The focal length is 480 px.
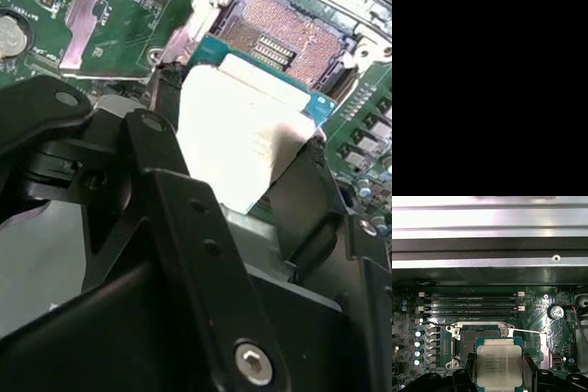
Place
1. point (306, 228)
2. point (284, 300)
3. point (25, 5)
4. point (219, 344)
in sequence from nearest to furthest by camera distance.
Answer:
point (219, 344) → point (284, 300) → point (306, 228) → point (25, 5)

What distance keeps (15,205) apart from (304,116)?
0.086 metres

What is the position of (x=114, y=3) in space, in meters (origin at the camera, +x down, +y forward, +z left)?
(-0.087, 0.209, 0.037)

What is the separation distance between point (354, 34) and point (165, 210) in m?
0.169

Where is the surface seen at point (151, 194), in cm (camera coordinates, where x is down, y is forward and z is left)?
(0.0, 9.0, 0.8)

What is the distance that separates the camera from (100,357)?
0.208 feet

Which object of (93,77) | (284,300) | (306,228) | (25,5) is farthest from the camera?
(93,77)

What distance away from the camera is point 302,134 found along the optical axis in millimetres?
147

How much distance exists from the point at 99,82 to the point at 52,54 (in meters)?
0.025

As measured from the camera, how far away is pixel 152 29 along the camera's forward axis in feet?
0.712

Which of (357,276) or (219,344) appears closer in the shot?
(219,344)

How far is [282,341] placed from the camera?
0.080m

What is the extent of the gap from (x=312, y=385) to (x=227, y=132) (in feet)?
0.287

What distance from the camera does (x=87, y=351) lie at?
0.063 metres

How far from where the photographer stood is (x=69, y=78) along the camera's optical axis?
0.770 feet

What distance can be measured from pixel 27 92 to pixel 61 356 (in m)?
0.060

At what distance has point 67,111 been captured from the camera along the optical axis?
0.331ft

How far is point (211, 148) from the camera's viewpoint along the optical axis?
151 millimetres

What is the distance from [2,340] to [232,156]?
0.334ft

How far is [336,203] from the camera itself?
131 mm

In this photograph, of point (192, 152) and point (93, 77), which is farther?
point (93, 77)

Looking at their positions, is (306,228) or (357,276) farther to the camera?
(306,228)

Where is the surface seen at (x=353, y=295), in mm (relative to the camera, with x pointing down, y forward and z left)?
(20, 96, -31)
